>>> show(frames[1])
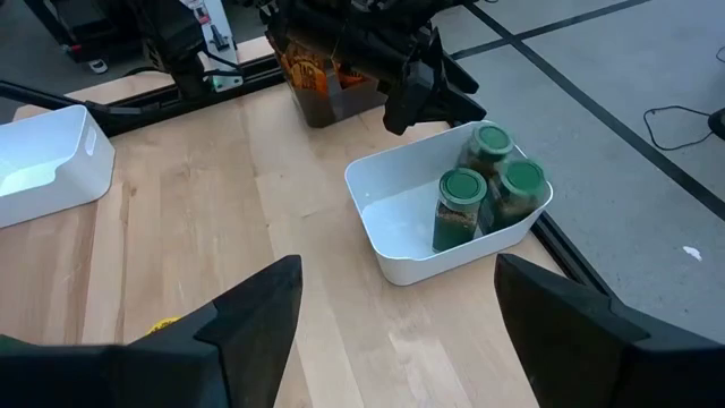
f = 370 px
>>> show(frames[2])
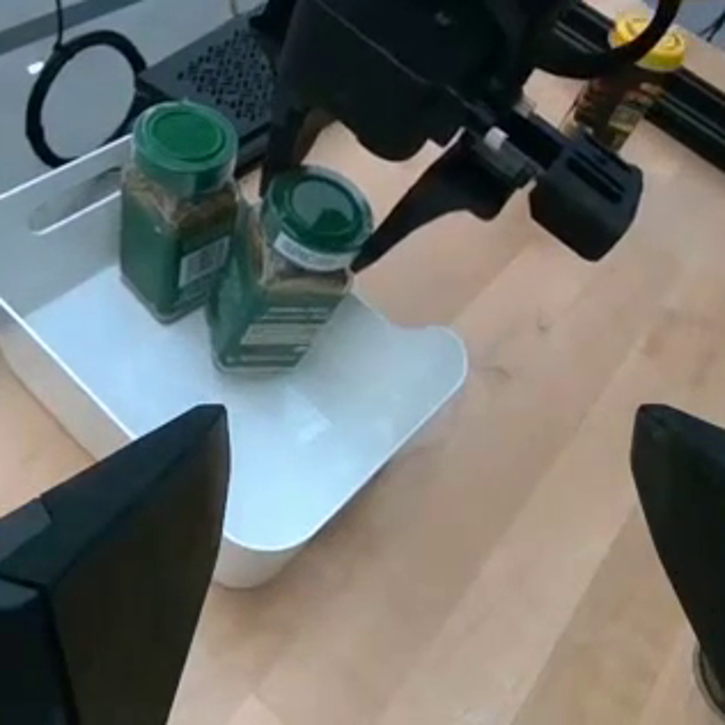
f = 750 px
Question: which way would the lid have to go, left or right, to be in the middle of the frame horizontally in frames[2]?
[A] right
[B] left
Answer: A

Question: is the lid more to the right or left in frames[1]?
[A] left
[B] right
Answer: B

